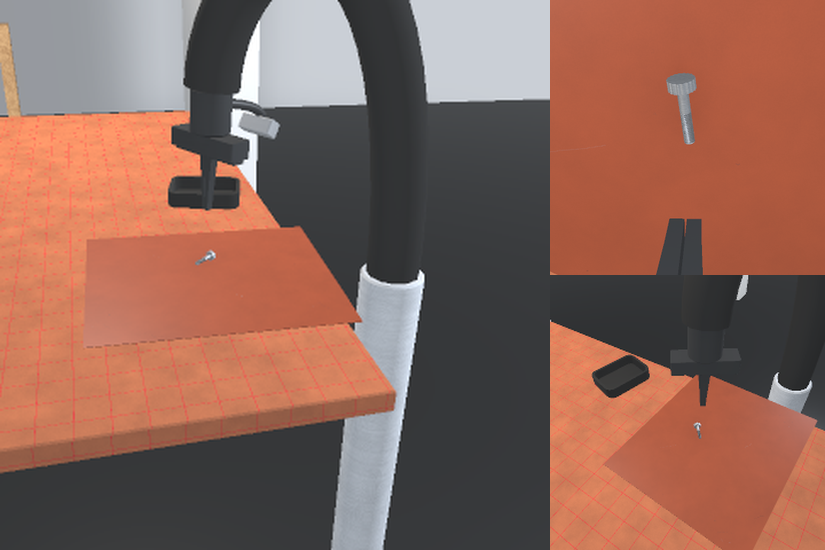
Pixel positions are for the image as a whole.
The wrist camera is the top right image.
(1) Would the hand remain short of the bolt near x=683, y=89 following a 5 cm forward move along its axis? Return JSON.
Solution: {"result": true}
